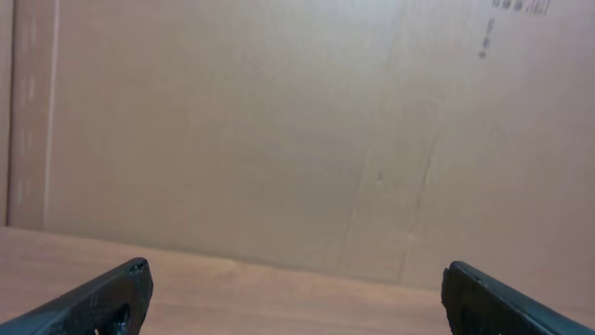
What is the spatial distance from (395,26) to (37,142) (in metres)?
0.771

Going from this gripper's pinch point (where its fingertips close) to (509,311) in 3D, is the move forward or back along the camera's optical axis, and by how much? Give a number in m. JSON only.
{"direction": "back", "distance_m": 0.028}

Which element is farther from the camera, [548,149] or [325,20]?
[548,149]

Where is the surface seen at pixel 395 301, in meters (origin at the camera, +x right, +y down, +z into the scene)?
(0.199, 0.271, 0.616)

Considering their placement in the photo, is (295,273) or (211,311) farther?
(295,273)

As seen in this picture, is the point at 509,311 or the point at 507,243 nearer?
the point at 509,311

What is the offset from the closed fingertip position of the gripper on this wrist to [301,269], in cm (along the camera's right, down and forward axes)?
(0.8, 19.1, 58.0)

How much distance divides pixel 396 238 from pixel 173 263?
478 mm

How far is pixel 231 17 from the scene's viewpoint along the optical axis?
58.3 cm

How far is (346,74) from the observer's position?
2.002 feet

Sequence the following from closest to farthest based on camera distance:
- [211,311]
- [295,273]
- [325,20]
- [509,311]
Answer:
[509,311] → [211,311] → [325,20] → [295,273]

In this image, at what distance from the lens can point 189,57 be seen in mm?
595

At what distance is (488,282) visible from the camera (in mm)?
76

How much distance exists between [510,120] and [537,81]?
95 mm

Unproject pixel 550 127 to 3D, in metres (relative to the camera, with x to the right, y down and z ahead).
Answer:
(0.548, -0.091, 0.650)

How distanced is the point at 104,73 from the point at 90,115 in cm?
9.2

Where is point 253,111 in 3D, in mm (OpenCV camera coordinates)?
(-93, -117, 617)

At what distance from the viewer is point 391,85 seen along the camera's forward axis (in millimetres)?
618

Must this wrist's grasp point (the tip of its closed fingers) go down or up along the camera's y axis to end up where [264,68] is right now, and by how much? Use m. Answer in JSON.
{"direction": "up", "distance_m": 0.234}

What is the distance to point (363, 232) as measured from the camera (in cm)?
67.1

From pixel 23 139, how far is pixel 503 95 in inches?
39.71

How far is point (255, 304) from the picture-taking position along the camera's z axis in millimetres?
525

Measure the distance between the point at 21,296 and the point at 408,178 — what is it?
702 millimetres

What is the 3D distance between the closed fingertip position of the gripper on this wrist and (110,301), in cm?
5.1

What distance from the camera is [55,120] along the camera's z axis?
0.614 meters

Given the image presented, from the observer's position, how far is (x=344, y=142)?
0.635m

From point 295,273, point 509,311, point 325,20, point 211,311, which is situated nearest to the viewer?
point 509,311
